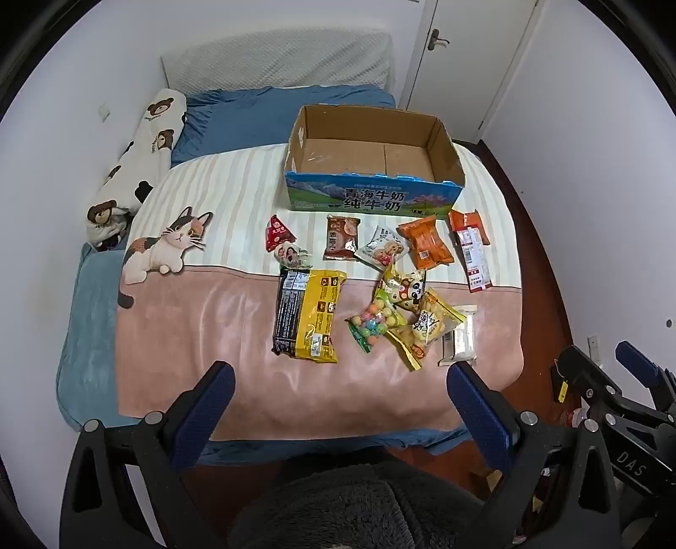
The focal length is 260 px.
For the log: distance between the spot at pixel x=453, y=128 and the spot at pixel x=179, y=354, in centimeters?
244.2
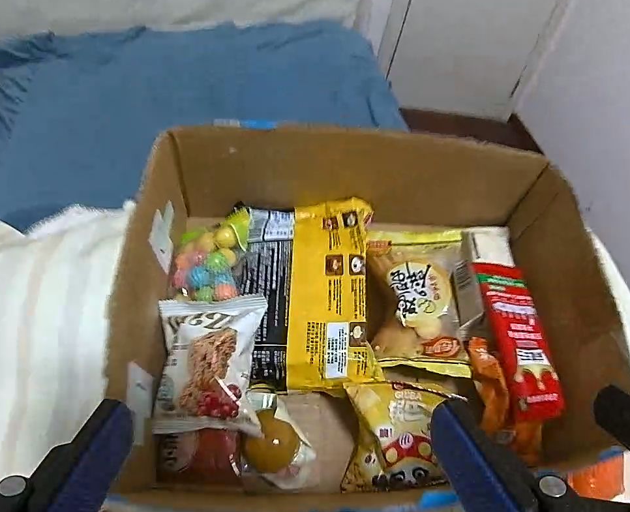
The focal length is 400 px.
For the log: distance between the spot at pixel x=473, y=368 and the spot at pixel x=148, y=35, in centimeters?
128.7
